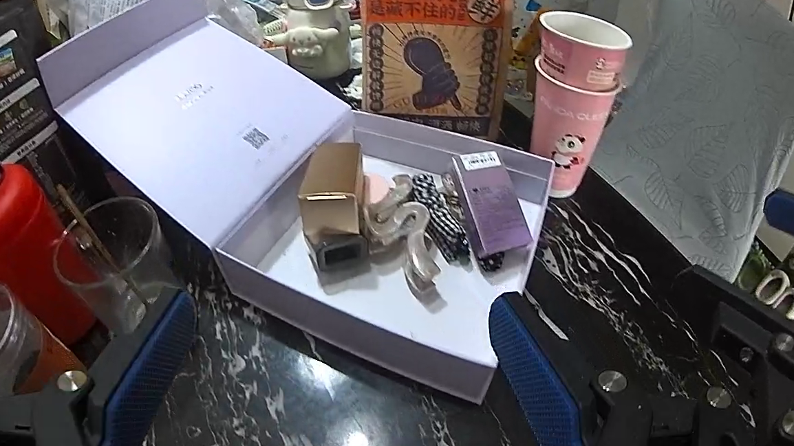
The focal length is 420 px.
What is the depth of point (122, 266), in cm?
31.1
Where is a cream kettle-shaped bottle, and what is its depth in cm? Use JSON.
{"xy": [314, 5], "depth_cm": 54.4}
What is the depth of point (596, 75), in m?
0.30
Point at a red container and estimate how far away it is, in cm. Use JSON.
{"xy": [5, 238], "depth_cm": 23.1}
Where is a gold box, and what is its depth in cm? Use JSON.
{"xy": [330, 194], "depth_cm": 31.6}
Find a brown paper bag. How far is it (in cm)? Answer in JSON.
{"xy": [437, 5], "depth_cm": 36.9}
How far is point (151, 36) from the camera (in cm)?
41.5
